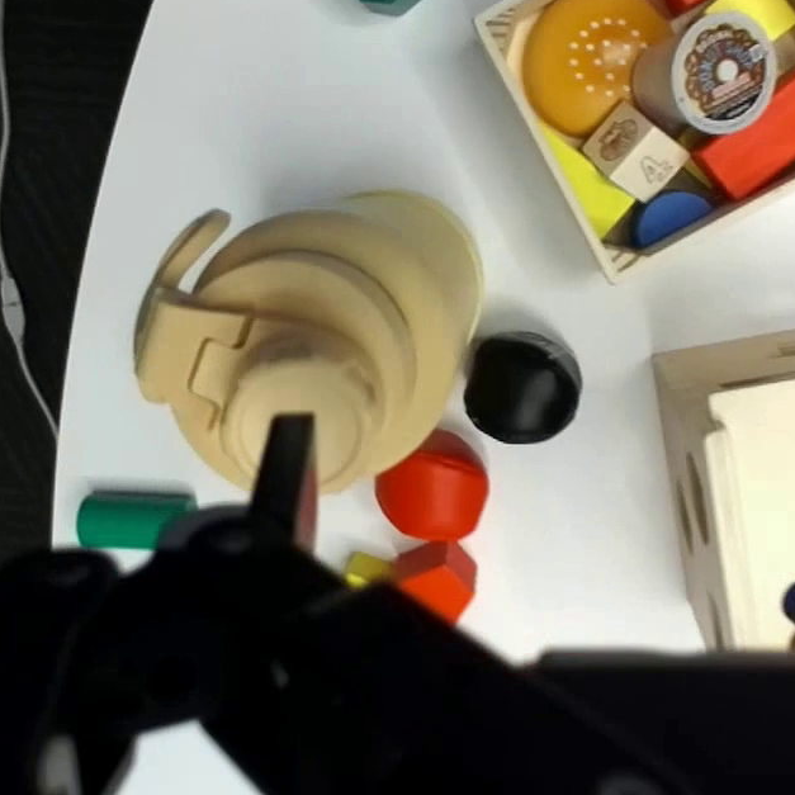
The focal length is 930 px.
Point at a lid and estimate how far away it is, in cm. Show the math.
Location: (722, 74)
Endpoints: (724, 13), (724, 133)
Size in the image = 133 − 13 = 120 px
Physical size ≈ 4.9 cm
Depth = focal length × physical size / size in the image = 930 × 4.9 / 120 = 38.0 cm
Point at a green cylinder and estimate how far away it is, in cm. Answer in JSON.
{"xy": [124, 517], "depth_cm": 50.8}
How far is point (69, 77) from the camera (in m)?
1.290
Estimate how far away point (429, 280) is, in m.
0.293
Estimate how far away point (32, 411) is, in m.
1.402
